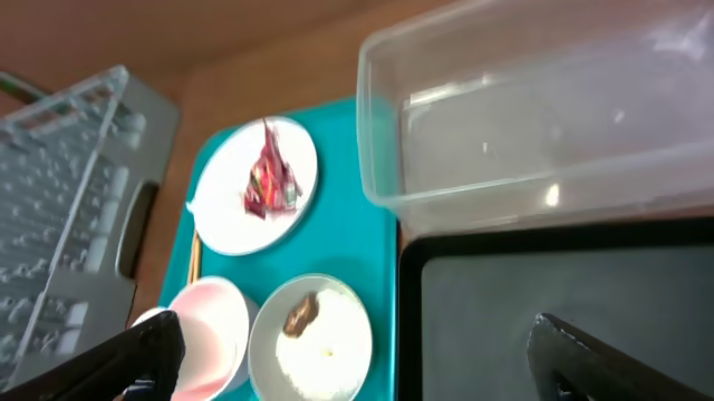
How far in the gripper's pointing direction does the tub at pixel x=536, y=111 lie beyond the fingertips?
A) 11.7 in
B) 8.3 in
A
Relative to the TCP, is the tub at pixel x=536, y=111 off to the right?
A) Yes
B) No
A
